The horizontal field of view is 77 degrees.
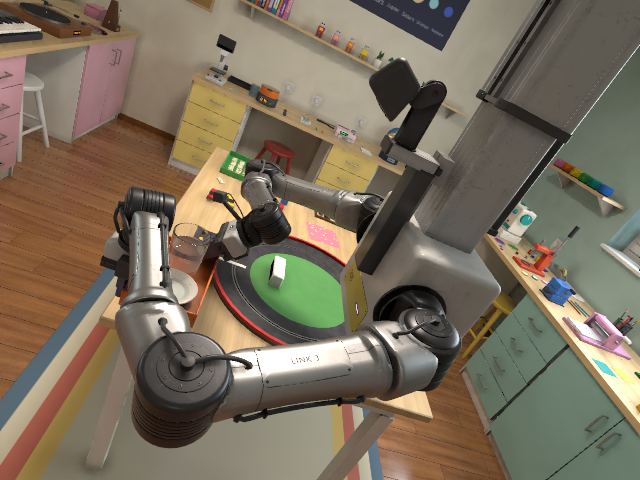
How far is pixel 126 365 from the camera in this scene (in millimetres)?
1080

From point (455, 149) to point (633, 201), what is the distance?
2.48 meters

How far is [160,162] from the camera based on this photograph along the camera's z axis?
10.751 feet

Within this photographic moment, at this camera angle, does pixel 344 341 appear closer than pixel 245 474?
Yes

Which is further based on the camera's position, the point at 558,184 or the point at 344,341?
the point at 558,184

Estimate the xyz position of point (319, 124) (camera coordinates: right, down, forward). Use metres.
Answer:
(-0.004, -0.994, 3.450)

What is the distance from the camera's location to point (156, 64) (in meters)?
3.41

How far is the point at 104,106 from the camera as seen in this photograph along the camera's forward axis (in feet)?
10.46

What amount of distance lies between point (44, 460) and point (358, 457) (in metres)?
1.00

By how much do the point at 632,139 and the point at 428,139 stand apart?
5.085 ft

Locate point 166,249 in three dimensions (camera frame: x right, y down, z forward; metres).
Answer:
(-0.227, 0.014, 0.593)

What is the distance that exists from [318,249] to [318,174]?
1.88m

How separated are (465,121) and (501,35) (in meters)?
0.73

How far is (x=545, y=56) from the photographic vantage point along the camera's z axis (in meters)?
0.60

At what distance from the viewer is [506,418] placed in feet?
7.11

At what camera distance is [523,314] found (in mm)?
2322

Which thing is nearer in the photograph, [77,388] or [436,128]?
[77,388]

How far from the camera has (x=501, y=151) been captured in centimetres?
68.0

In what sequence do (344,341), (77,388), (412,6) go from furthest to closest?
(412,6), (77,388), (344,341)

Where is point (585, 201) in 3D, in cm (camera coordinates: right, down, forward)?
(191.3, -27.7, 289.0)

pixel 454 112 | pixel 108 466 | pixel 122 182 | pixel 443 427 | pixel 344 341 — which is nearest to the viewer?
pixel 344 341

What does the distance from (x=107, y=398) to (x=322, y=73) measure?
3.07m

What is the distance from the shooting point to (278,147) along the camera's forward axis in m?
3.48
